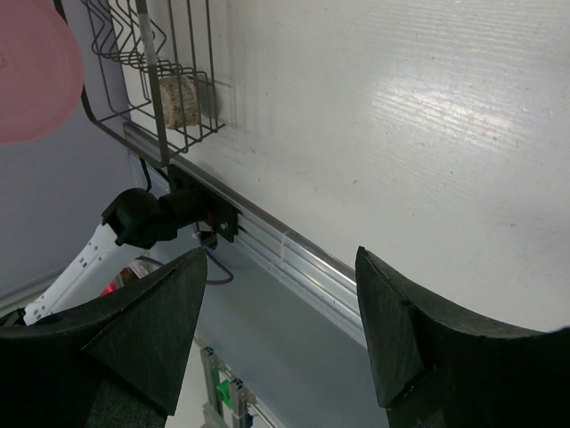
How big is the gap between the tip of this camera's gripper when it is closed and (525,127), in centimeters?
20.2

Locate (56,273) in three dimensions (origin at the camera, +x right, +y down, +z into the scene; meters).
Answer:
(-0.539, 0.140, 0.793)

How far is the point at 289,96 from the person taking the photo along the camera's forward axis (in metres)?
0.382

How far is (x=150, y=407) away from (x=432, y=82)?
277 millimetres

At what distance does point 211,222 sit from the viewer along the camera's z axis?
60.7cm

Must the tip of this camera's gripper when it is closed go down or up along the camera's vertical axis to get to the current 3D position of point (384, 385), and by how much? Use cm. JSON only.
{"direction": "down", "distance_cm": 3.1}

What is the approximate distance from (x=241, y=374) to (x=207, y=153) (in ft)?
1.775

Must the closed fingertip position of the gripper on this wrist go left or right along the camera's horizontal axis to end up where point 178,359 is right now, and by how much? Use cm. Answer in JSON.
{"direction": "left", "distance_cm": 3.1}

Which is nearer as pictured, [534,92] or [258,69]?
[534,92]

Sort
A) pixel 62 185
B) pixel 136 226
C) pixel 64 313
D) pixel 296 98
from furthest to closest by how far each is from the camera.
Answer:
pixel 62 185, pixel 136 226, pixel 296 98, pixel 64 313

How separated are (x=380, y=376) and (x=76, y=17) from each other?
76.1cm

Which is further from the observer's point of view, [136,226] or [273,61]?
[136,226]

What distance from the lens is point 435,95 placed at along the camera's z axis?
0.272m

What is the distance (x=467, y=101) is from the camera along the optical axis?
0.842 ft

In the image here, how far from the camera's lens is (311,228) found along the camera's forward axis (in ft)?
1.444

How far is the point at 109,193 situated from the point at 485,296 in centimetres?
78.1

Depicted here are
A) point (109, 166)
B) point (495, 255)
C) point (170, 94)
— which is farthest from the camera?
point (109, 166)

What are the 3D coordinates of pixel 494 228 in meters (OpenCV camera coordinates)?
(0.161, 0.013, 0.275)

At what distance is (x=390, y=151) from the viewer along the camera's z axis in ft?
1.042

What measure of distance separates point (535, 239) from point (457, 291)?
0.087 meters

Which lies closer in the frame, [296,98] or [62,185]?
[296,98]

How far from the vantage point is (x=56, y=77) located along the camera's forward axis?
0.465m

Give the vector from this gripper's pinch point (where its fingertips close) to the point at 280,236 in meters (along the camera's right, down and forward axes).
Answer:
(-0.010, 0.016, 0.342)

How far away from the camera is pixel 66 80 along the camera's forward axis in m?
0.471

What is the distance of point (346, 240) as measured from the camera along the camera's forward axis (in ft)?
1.318

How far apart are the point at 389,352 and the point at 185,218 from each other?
0.523 metres

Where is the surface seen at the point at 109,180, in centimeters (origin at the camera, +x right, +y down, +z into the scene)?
(-41.4, -7.2, 78.7)
